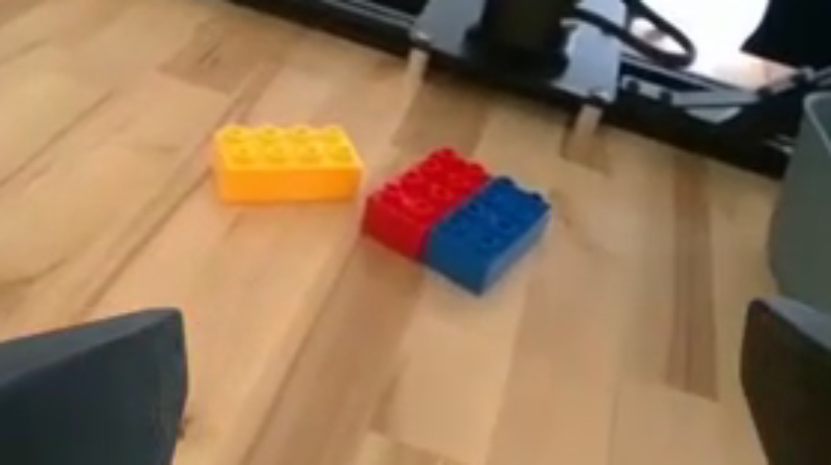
1. Planning a pinch grasp on the blue block @ <489, 231>: how wide is it? Round it.
3 centimetres.
2. Depth reading at the blue block @ <489, 231>? Round it.
43 centimetres.
3. Need the yellow studded block @ <284, 165>'s length. Round it.
7 centimetres.
4. From the camera, how far is the red block @ <409, 204>? Round it.
43 centimetres.
